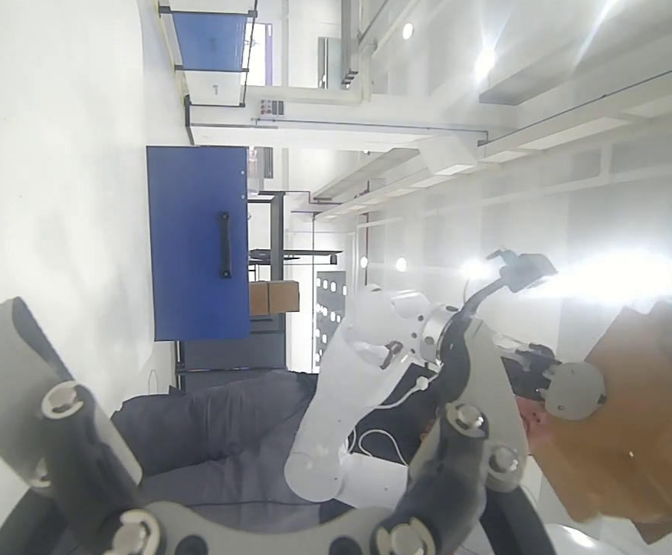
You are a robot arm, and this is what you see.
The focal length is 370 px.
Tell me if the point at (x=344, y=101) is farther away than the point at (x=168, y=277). yes
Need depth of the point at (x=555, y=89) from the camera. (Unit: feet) 17.3 feet
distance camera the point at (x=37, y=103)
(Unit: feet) 0.8 feet
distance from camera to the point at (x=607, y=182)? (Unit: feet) 16.2 feet
